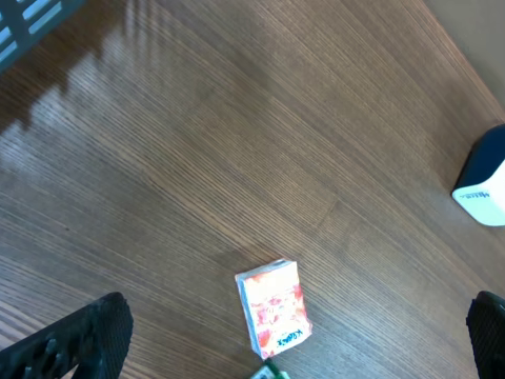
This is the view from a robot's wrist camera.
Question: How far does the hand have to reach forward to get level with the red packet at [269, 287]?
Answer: 15.5 cm.

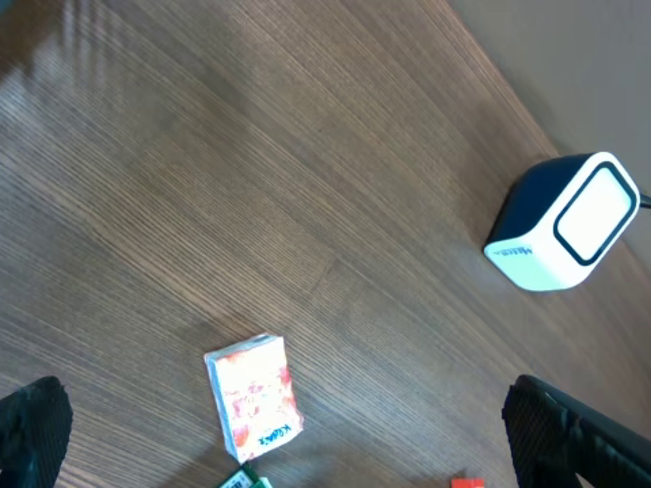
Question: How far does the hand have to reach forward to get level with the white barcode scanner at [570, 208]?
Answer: 29.7 cm.

